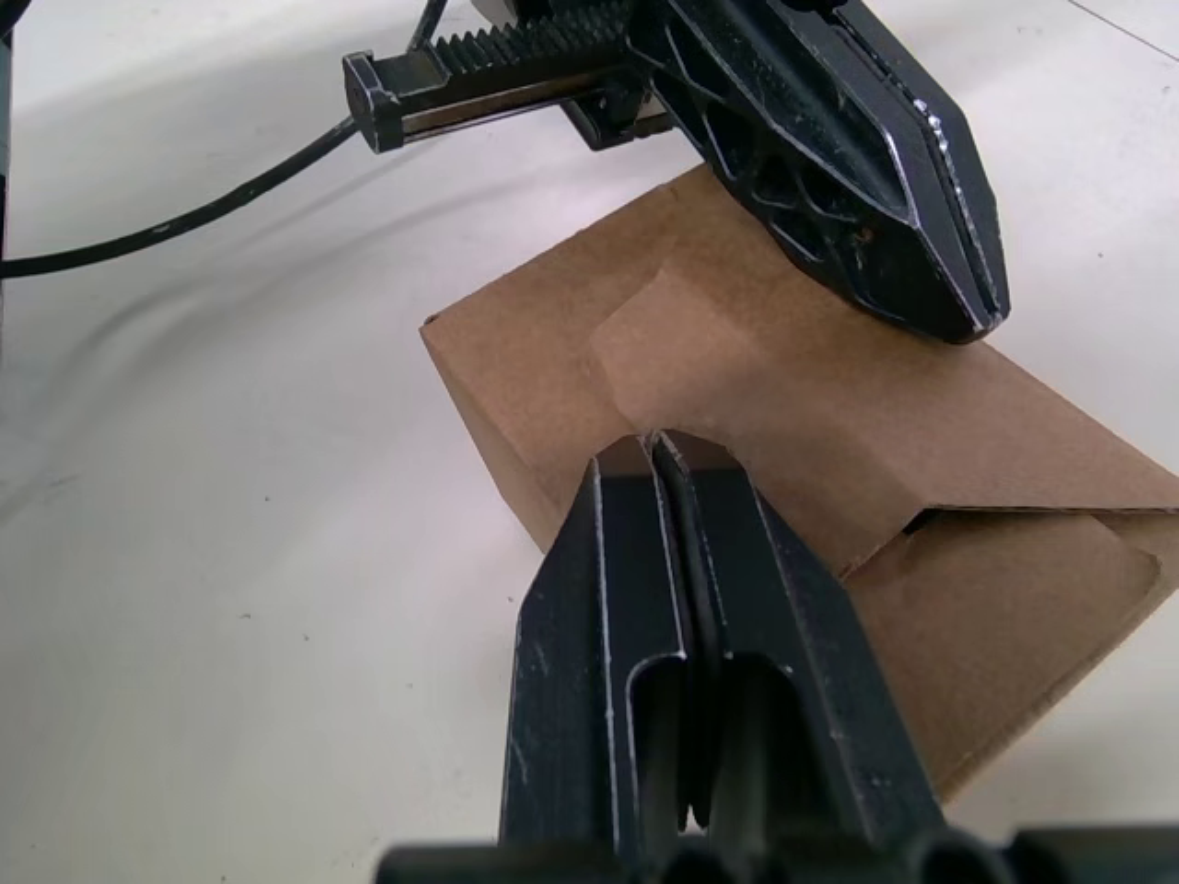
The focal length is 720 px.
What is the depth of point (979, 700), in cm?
8.0
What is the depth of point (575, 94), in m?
0.13
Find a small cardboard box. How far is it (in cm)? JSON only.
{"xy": [997, 533], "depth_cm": 9.1}
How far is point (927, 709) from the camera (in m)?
0.08
